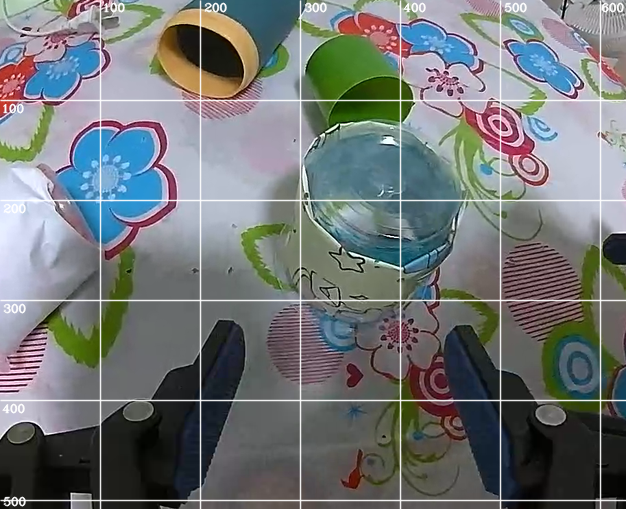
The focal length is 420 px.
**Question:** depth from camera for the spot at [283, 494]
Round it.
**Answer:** 16 cm or so.

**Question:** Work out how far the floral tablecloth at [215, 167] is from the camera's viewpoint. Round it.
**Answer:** 23 cm, roughly.

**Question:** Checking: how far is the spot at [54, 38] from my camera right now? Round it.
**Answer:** 28 cm.

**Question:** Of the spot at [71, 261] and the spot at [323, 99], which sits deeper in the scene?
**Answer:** That would be the spot at [323, 99].

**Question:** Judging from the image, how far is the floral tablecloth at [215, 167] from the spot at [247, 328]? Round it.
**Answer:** Somewhere around 9 cm.

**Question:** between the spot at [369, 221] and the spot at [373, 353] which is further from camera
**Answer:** The spot at [373, 353] is deeper.

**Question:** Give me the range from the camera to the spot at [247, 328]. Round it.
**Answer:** I'd estimate 19 cm.

